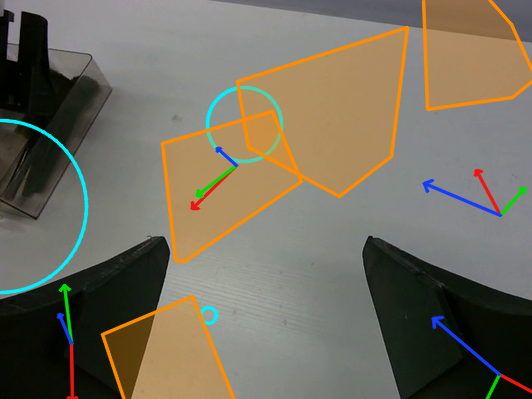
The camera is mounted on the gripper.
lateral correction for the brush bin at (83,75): left
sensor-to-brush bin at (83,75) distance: 43.2 centimetres
